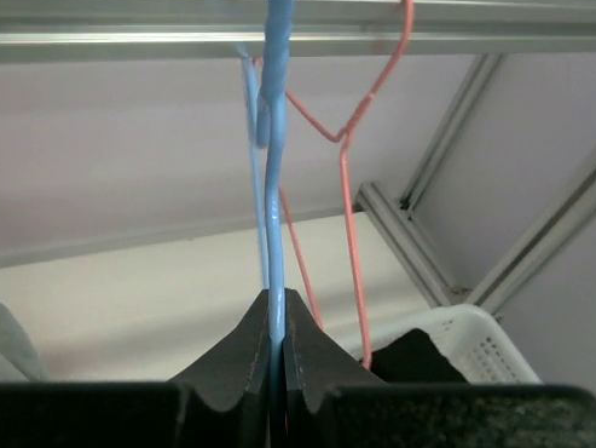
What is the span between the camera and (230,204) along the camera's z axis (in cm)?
78.2

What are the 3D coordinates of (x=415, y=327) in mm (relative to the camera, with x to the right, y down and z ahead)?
(149, 132, 604)

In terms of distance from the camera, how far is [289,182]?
80.1 centimetres

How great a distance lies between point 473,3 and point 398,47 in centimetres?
5.4

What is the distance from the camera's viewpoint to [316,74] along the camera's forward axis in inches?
26.07

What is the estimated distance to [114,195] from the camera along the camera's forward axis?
2.212ft

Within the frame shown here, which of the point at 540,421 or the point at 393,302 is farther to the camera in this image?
the point at 393,302

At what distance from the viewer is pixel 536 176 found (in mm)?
707

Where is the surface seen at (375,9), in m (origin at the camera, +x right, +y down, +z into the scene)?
(0.038, -0.106, 0.239)

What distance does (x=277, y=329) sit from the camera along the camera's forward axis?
0.346ft

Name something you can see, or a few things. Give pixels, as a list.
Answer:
- empty pink wire hanger (343, 138)
- blue hanger (276, 187)

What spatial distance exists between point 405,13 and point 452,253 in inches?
27.71

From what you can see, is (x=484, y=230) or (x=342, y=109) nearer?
(x=342, y=109)

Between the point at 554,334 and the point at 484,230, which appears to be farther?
the point at 484,230

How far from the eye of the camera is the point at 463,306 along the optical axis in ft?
2.119

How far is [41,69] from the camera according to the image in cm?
51.2

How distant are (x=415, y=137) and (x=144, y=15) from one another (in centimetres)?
70.1

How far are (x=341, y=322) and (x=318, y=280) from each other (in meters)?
0.081
